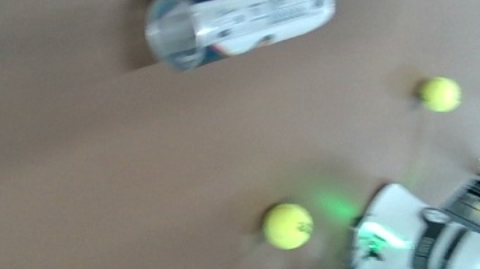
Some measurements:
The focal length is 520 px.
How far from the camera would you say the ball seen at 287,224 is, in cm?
approx. 75.5 centimeters

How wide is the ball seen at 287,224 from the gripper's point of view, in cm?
approx. 7.3 centimeters

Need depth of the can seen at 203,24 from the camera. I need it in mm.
approx. 466 millimeters

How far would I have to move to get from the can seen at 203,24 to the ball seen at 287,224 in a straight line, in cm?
approx. 39.7 centimeters

